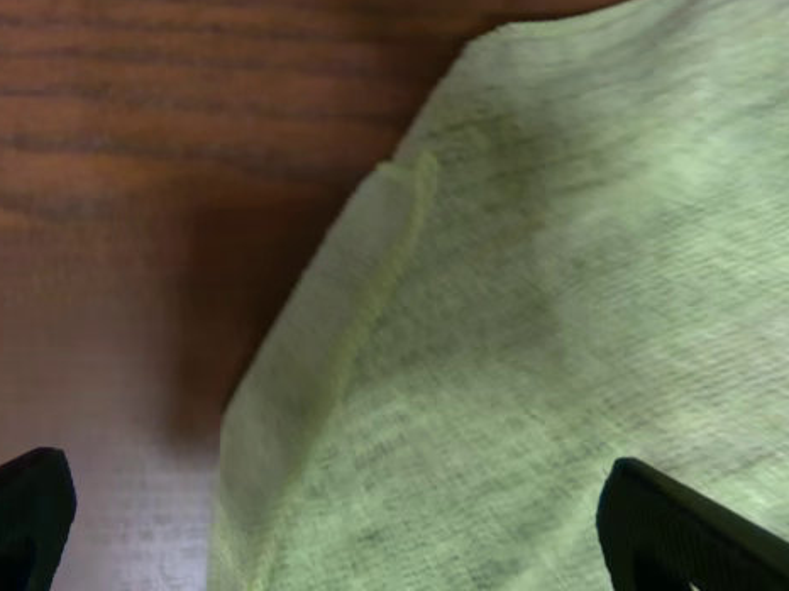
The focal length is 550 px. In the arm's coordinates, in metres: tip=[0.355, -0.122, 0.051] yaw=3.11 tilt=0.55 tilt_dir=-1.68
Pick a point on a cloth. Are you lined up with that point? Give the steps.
Cloth: pixel (578, 303)
Where the gripper would land: (318, 429)
Offset right in the picture ≈ 0.075 m
Offset up in the picture ≈ 0.035 m
Picture right, in the arm's axes = (cos(yaw), sin(yaw)) = (cos(3.11), sin(3.11)) = (-1.000, 0.032)
Picture up, in the arm's axes = (-sin(yaw), cos(yaw)) = (-0.032, -1.000)
Move = offset right · picture right + offset up · picture up = 0.075 · (-1.000, 0.032) + 0.035 · (-0.032, -1.000) = (-0.076, -0.033) m
New position = tip + move = (0.355, -0.122) + (-0.076, -0.033) = (0.279, -0.155) m
Length of the move = √((-0.076)² + (-0.033)²) = 0.083 m
Lined up (within 0.02 m)? 0.083 ≥ 0.02, so no
